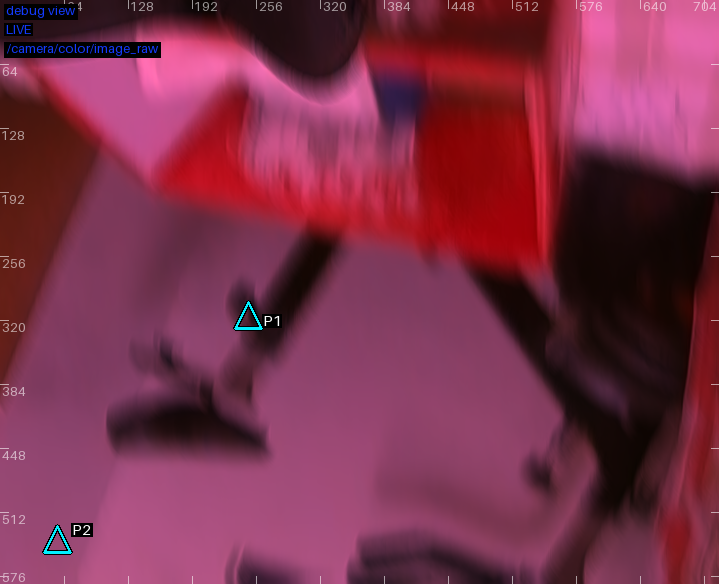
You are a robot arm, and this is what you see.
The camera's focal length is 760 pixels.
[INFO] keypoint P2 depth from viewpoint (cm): 124
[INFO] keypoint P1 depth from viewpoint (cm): 122
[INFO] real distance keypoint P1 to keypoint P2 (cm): 54
